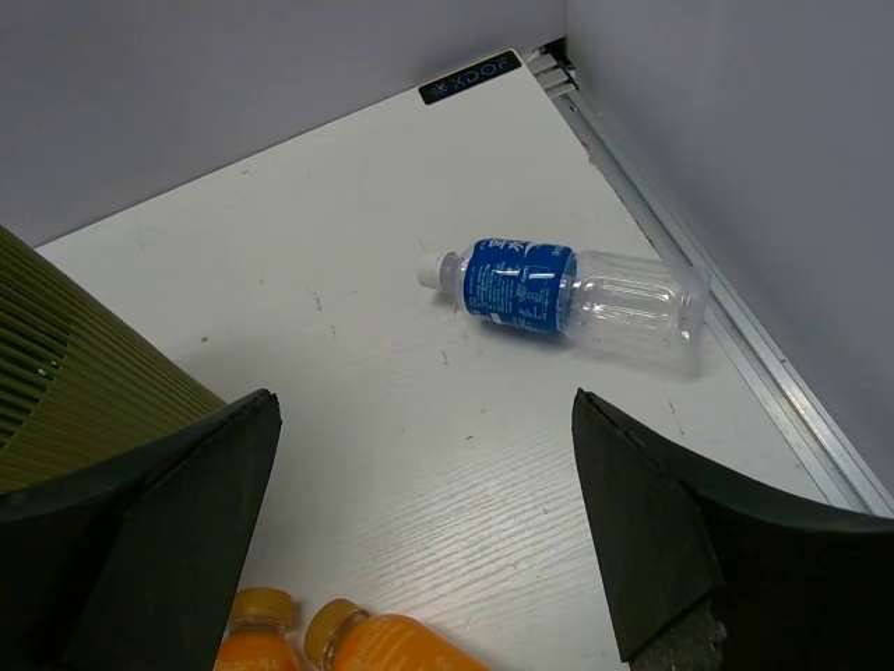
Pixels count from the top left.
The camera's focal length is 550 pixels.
[request] In the camera image, is it false that the orange bottle at <345, 639> isn't on the blue-labelled bottle at <625, 306>'s right? Format: JSON
[reply] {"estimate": "no"}
[request] For a loop over y counting down from height-1 in top-left-origin pixel coordinates, which is reached first, the orange bottle at <345, 639> or the blue-labelled bottle at <625, 306>? Format: JSON
[reply] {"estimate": "the orange bottle"}
[request] Which direction should the blue-labelled bottle at <625, 306> be nudged, left or right, to bring it sideways toward the orange bottle at <345, 639> in the picture? Format: JSON
[reply] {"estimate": "left"}
